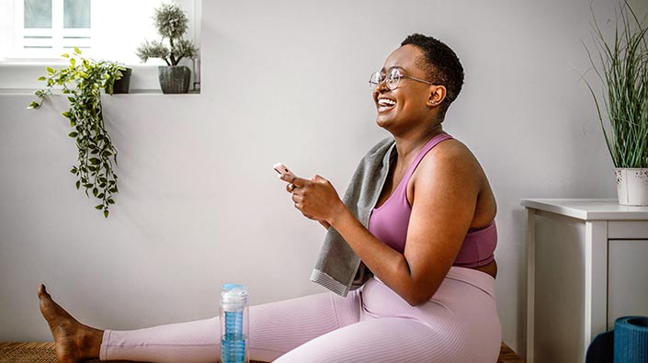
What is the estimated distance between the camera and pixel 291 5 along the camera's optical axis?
77.9 inches

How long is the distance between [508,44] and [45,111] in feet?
5.07

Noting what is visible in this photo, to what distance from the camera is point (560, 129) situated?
79.9 inches

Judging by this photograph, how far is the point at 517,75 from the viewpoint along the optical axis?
2.01 m

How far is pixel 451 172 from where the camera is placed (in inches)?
53.6

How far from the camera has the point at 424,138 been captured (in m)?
1.56

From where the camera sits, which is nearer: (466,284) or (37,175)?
(466,284)

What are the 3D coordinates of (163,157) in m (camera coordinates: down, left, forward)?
(-0.08, 0.53, 1.98)

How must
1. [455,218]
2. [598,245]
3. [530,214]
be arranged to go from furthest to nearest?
[530,214], [598,245], [455,218]

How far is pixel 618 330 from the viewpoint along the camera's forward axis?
1499mm

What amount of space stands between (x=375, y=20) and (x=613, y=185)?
0.98 m

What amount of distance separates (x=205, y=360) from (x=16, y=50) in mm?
1317

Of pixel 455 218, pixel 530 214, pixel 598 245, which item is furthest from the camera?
pixel 530 214

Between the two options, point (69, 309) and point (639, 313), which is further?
point (69, 309)

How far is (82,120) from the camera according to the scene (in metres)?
1.93

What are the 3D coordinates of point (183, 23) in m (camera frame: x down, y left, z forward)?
(-0.52, 0.46, 1.97)

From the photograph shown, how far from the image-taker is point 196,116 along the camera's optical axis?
198 centimetres

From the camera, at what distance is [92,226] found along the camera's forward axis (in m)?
1.99

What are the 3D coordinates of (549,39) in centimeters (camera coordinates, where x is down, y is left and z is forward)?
(-48, -75, 202)

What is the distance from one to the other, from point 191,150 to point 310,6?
61 centimetres

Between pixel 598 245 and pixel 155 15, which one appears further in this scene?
pixel 155 15

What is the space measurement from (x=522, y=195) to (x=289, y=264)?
0.82 m

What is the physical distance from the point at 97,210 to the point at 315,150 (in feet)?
2.45
